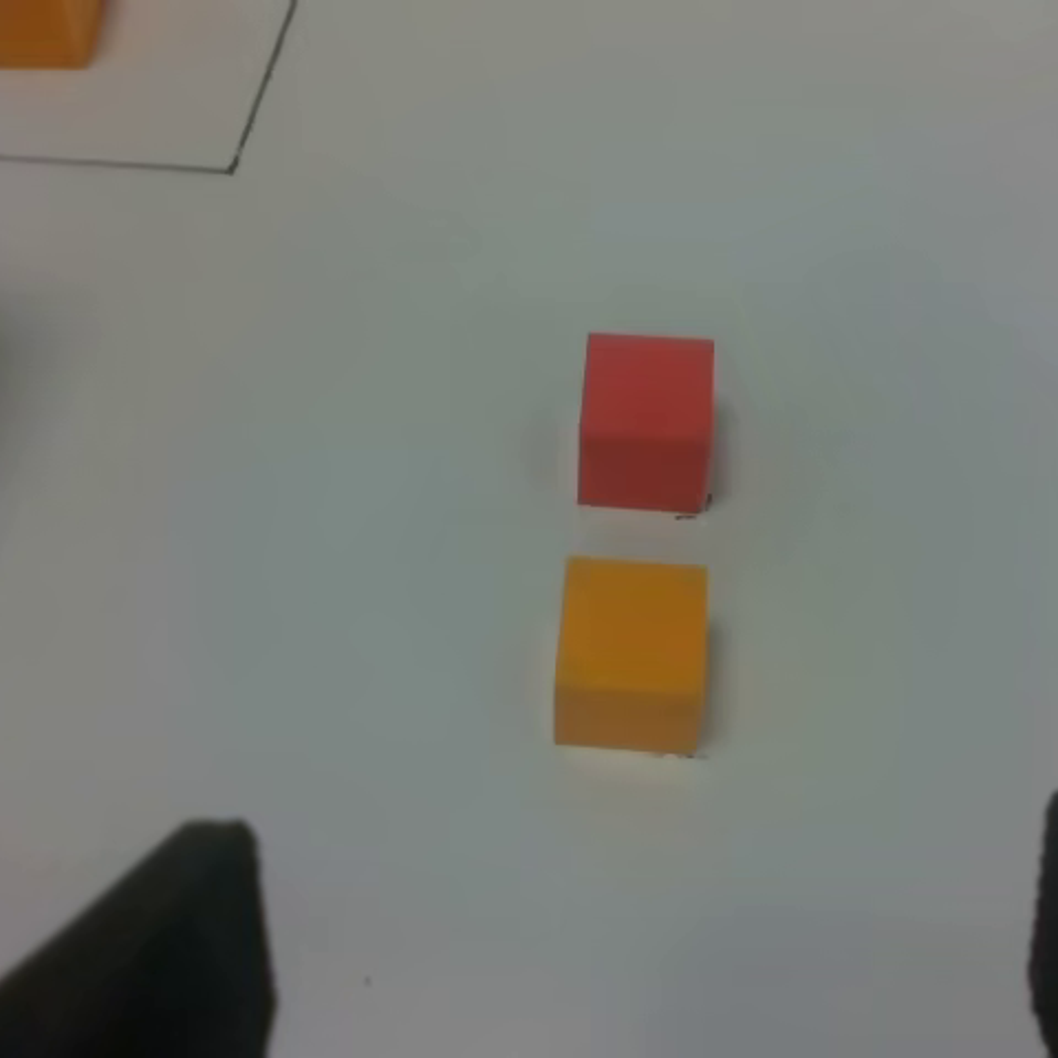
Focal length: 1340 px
Query: Determine whether the orange block at [631, 655] is narrower than 80 mm.
Result: Yes.
Query: How wide is the red block at [646, 397], so I know how far to open the claw, in mm?
Result: 40 mm.
Query: please estimate depth for the orange block at [631, 655]
[mm]
Result: 365 mm.
